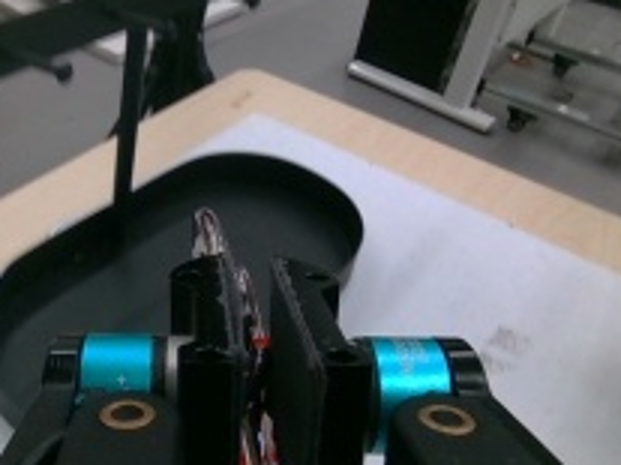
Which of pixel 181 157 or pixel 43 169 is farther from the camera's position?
pixel 43 169

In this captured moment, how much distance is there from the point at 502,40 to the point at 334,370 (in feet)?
6.819

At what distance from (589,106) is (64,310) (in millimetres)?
2260

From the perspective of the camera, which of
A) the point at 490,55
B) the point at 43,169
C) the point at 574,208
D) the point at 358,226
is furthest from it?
the point at 490,55

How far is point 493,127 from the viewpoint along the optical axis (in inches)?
84.32

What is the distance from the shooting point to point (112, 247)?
44.5 cm

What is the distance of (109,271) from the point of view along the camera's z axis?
0.430 m

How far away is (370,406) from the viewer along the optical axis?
79 millimetres

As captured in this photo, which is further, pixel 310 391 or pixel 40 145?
pixel 40 145

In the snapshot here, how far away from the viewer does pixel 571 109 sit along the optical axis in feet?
6.901

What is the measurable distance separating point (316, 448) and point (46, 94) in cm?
198.0

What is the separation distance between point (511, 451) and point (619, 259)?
0.575 m

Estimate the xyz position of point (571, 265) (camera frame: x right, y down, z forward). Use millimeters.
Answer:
(195, 27, 542)

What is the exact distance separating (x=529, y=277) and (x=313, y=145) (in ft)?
0.709

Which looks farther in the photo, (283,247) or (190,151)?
(190,151)

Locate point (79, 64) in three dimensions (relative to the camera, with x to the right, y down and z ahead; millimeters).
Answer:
(-736, -539, 2019)

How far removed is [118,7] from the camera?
1.038 feet

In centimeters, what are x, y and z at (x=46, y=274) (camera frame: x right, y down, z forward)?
(-17.1, 2.7, 40.0)

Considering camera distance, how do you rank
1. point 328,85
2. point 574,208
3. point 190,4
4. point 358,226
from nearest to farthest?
point 190,4 → point 358,226 → point 574,208 → point 328,85

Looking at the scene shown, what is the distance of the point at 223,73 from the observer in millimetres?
2134

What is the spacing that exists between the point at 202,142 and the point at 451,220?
0.236 meters

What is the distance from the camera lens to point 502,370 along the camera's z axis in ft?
1.438

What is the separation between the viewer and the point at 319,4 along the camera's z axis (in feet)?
9.037
